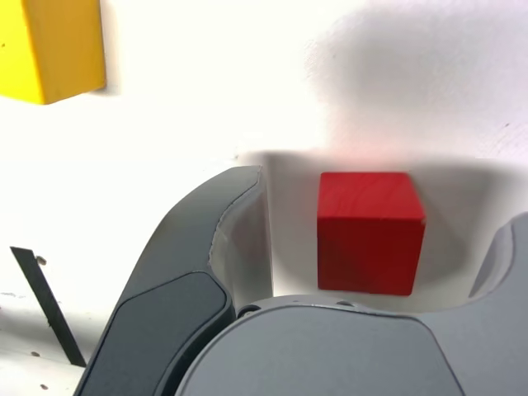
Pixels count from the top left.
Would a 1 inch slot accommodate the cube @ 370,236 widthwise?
no

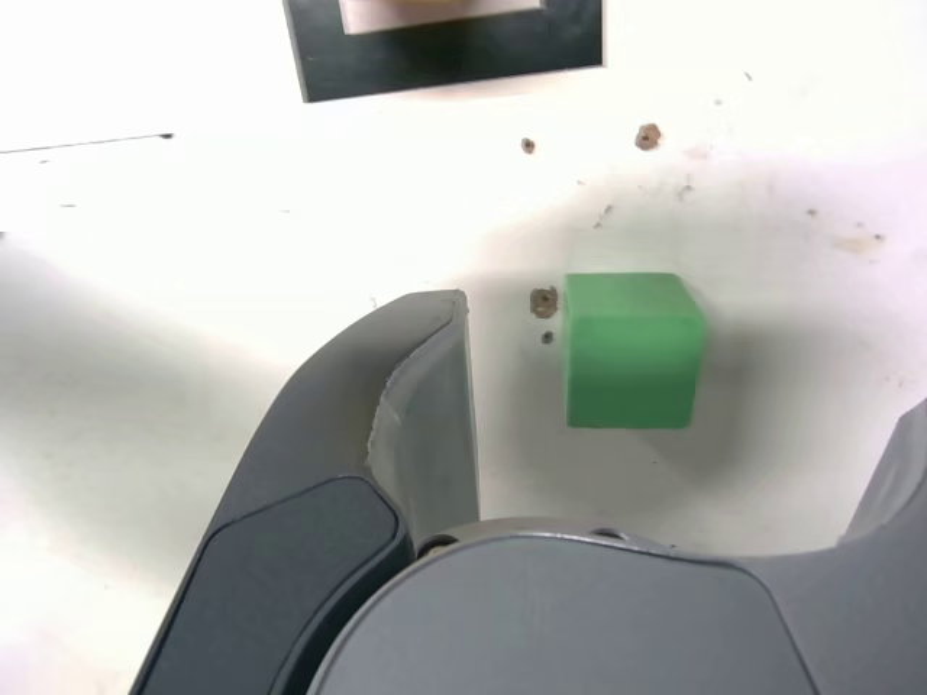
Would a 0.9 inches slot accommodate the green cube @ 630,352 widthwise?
no

